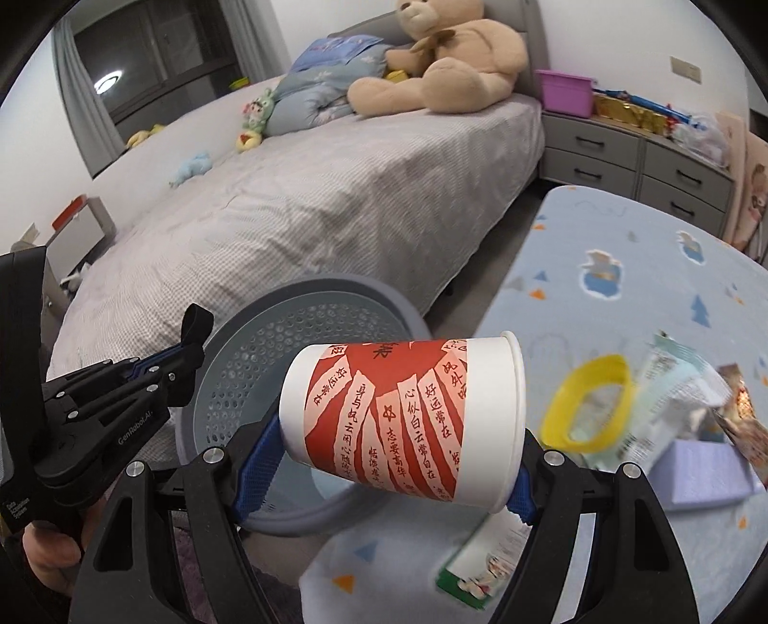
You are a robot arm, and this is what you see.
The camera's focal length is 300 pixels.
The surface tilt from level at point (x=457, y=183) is 85 degrees.
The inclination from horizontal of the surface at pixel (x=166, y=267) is 8 degrees.
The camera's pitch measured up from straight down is 45 degrees.
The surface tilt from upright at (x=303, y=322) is 6 degrees.
